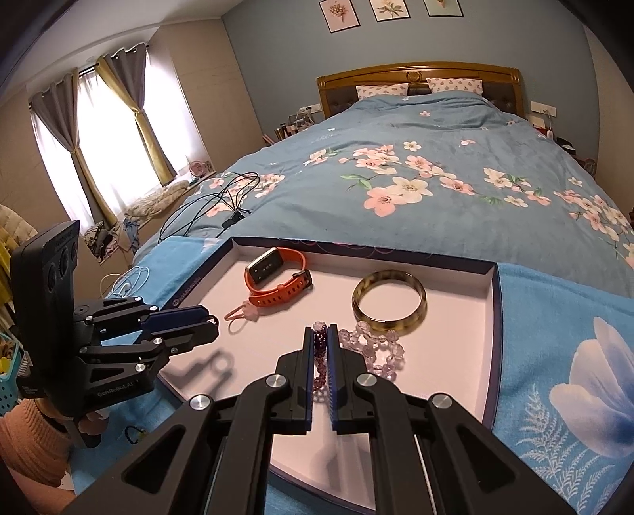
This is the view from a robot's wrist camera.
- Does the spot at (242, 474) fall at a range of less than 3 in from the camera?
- yes
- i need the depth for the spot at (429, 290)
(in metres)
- around 0.193 m
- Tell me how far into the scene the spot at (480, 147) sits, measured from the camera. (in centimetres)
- around 66.8 cm
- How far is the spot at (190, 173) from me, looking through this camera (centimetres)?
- around 220.1 cm
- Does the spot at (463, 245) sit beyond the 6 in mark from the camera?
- yes
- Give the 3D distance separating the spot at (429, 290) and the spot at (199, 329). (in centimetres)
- around 18.7 cm
